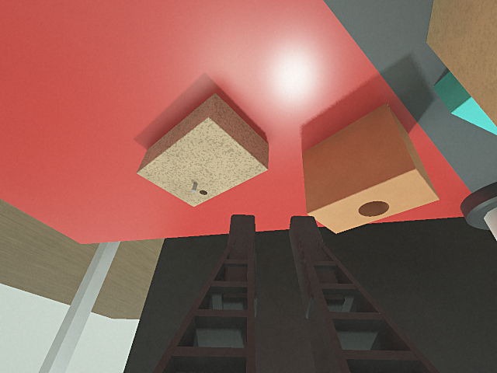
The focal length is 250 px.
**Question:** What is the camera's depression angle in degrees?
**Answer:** 38

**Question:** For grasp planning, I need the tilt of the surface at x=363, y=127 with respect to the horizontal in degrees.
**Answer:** 90

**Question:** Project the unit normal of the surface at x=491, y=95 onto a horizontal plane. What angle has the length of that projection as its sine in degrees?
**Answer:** 90

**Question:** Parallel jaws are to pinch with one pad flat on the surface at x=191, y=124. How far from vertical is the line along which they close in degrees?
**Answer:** 89

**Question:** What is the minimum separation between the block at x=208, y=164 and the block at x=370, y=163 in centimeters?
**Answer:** 4

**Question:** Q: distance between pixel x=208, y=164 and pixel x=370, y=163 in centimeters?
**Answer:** 15

